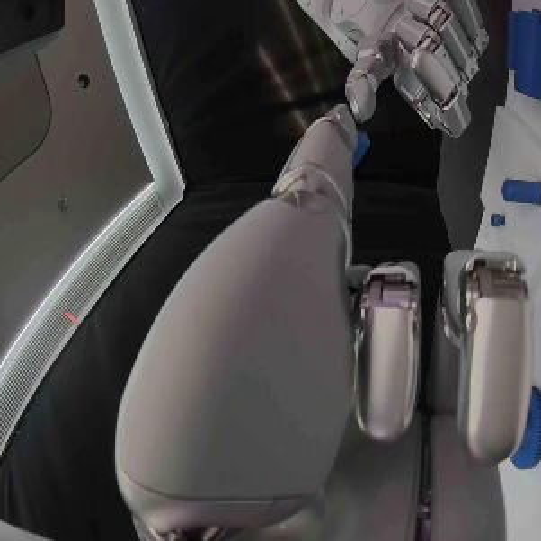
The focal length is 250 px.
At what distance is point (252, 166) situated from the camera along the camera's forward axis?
1445 millimetres

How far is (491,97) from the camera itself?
206mm

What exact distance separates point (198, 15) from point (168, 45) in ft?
0.884

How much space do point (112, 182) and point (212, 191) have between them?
0.664 m

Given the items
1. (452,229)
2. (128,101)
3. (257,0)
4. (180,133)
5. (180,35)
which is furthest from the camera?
(180,133)

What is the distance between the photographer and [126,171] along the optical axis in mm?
1337

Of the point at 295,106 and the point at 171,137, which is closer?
the point at 295,106

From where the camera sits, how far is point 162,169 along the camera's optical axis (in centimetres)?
153.9

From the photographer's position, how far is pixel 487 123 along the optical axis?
229 millimetres

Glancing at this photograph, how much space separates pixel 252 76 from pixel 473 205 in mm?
1153

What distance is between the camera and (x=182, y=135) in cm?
147.9

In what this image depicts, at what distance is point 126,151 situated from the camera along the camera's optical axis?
1.301 m

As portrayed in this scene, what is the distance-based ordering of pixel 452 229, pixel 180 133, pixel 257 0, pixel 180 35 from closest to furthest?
pixel 452 229, pixel 257 0, pixel 180 35, pixel 180 133

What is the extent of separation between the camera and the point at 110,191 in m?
1.286

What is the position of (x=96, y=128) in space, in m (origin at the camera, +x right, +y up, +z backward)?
(-1.034, 0.631, -1.109)

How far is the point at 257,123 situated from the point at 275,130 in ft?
0.359

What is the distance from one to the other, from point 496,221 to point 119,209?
5.610ft

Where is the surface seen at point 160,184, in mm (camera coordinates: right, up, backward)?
(-778, 470, -1566)

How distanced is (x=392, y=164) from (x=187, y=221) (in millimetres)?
1170

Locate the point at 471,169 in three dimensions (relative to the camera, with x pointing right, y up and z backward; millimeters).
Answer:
(349, 134, -312)

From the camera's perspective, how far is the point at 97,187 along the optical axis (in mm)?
1214

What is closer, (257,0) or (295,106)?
(257,0)

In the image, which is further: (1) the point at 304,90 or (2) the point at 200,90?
(2) the point at 200,90
